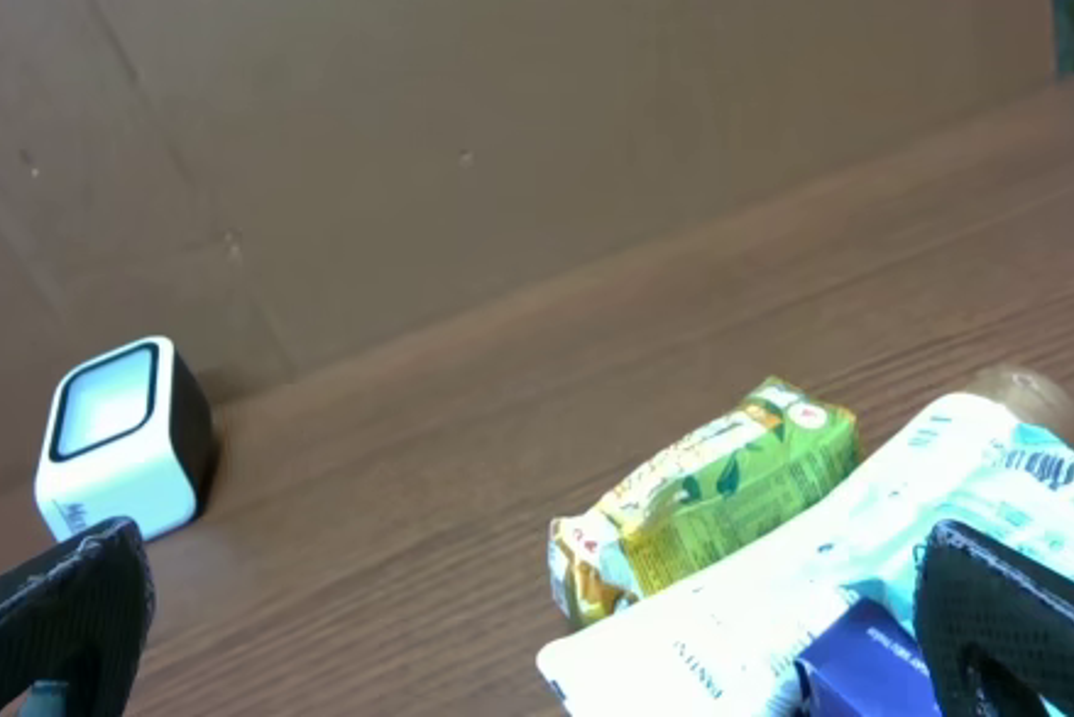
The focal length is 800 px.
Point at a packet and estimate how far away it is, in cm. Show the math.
Pixel: (762, 461)
Opposite edges: (555, 595), (839, 409)
Size in the image = sqrt((839 - 555)**2 + (595 - 409)**2) = 339 px
Actual size ~ 13.5 cm
Distance from the camera = focal length * actual size / size in the image = 800 * 13.5 / 339 = 31.9 cm
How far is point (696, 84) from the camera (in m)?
0.612
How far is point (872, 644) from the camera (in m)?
0.218
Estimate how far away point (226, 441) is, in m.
0.590
